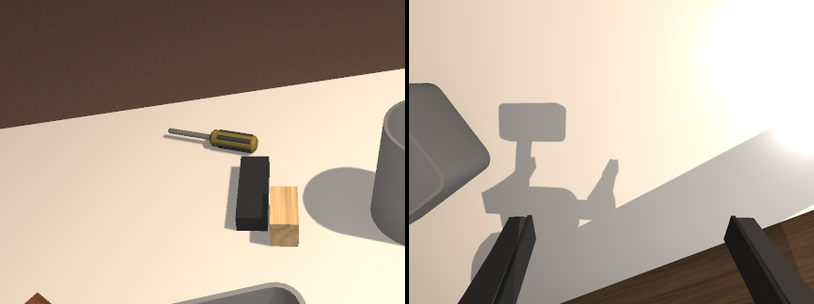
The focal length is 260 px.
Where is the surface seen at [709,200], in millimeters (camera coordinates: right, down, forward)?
(118, 60, 313)

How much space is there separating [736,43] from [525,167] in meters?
0.29

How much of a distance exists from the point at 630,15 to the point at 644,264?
310 mm

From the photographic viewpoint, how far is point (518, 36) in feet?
0.99

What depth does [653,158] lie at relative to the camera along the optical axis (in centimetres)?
31.2

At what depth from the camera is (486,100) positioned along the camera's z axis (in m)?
0.33

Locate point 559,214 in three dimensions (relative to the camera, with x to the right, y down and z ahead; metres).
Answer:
(-0.072, 0.087, 0.356)

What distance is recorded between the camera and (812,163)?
282 mm

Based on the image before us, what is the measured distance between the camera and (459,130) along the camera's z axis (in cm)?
32.7

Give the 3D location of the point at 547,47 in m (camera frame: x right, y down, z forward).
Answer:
(-0.074, -0.121, 0.299)

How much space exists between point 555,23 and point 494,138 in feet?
0.54

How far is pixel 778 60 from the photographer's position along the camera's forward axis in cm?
26.2

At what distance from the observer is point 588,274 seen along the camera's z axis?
374 mm

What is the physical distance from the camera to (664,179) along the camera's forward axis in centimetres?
31.6

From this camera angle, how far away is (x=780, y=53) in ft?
0.85
